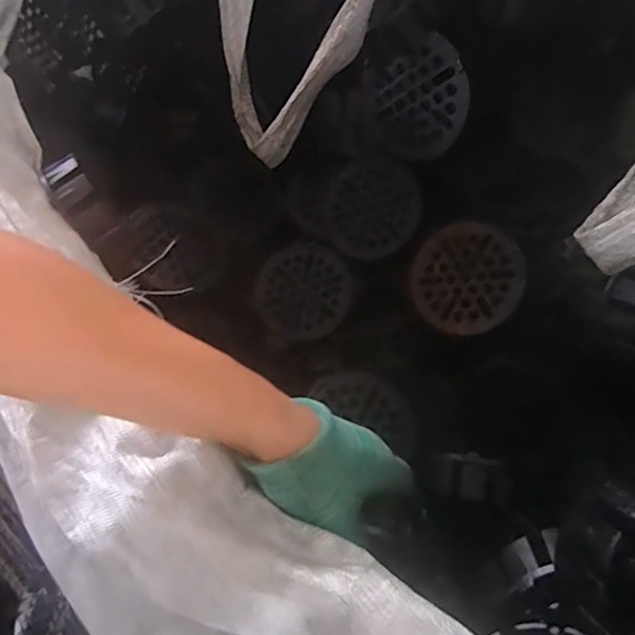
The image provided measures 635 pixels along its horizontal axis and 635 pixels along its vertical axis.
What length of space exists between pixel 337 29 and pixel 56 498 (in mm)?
470

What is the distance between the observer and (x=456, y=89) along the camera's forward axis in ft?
1.825

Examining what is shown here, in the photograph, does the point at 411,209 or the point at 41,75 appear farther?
the point at 41,75

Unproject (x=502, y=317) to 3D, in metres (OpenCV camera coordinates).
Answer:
(0.210, 0.000, 0.615)

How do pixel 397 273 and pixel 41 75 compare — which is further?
pixel 41 75

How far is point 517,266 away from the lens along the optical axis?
0.612 meters

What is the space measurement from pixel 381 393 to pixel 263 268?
0.260m

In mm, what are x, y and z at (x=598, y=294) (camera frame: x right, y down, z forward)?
(292, -24, 565)

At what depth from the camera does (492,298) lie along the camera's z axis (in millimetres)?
627

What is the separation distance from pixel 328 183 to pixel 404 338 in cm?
24.5

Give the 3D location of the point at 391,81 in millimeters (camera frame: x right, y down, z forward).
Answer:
(82, -262, 603)

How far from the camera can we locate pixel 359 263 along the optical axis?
736mm

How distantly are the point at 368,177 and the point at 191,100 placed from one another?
319 mm

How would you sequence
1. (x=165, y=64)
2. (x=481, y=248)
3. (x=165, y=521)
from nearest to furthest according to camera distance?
(x=165, y=521), (x=481, y=248), (x=165, y=64)

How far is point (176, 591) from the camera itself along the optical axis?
33.2 cm

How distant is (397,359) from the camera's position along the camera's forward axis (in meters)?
0.660

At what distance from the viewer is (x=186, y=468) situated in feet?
1.248

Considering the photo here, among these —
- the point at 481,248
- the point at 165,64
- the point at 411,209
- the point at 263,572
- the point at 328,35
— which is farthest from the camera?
the point at 165,64

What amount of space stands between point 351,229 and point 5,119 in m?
0.419

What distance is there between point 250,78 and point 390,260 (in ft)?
1.017

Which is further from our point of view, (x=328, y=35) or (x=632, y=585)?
(x=328, y=35)

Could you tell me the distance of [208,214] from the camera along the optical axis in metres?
0.752

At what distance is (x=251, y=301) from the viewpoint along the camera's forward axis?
74.5 cm
